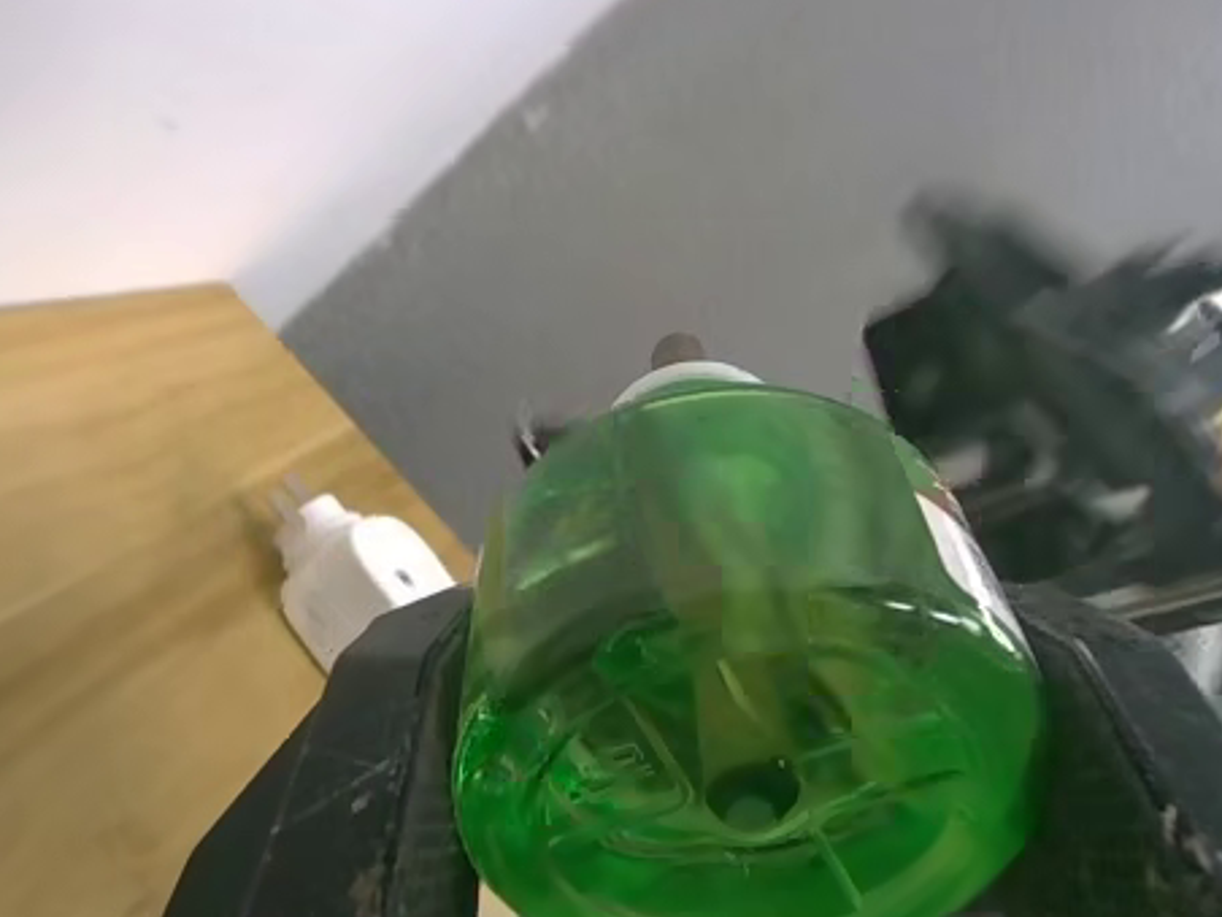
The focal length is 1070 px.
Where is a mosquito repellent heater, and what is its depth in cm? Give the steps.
Position in the image: (352, 572)
Endpoints: (278, 595), (395, 518)
Span in pixels = sqrt((395 - 278)^2 + (595 - 518)^2) = 140 px
Real span: about 5.4 cm
Distance = focal length * real span / span in pixels = 1070 * 5.4 / 140 = 41.3 cm
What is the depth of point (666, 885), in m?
0.082
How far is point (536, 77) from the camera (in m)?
0.671
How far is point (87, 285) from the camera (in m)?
0.426
